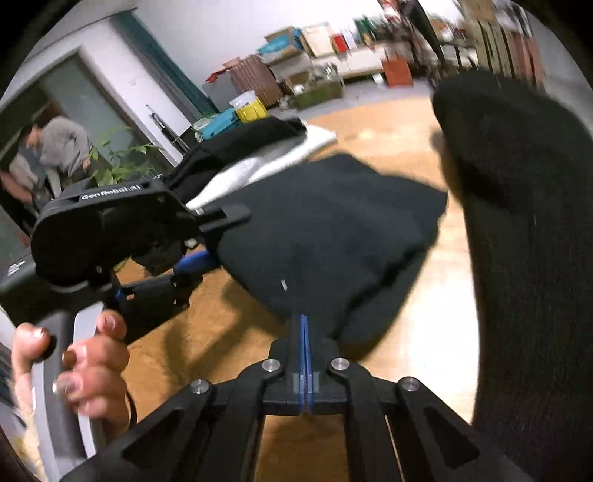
Prompt: In this picture, how far from the camera is the table at (456, 282) (cm)? Just the number.
Response: 17.3

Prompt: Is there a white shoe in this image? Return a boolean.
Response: False

